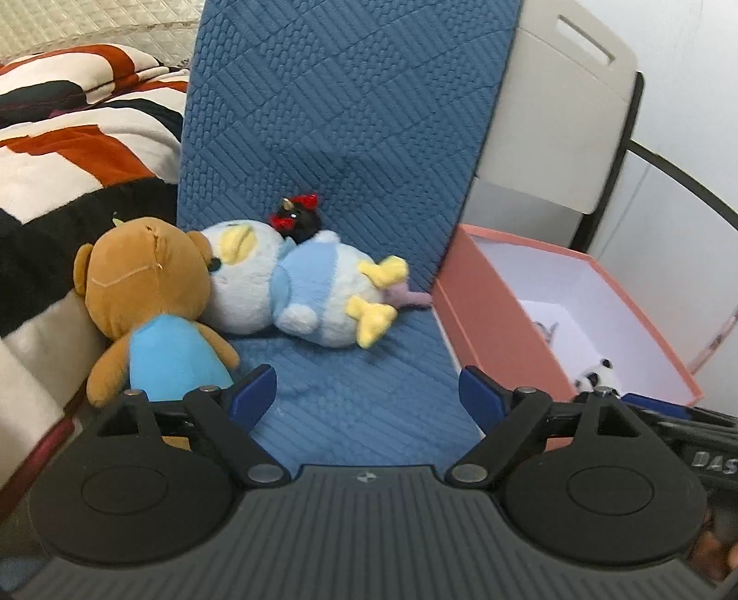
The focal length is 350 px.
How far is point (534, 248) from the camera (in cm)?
49.5
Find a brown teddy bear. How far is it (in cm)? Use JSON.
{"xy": [142, 282], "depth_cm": 22.1}
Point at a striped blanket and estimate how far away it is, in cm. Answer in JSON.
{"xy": [121, 163], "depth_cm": 30.1}
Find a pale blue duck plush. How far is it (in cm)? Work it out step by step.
Location: (326, 288)
Edge pixels: (274, 270), (397, 313)
Size in the image = √((397 − 274)² + (313 − 270)²) = 130 px
Actual size ≈ 12.8 cm
Depth = focal length × actual size ÷ size in the image = 350 × 12.8 ÷ 130 = 34.5 cm
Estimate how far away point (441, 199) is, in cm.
41.7
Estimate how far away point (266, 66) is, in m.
0.30
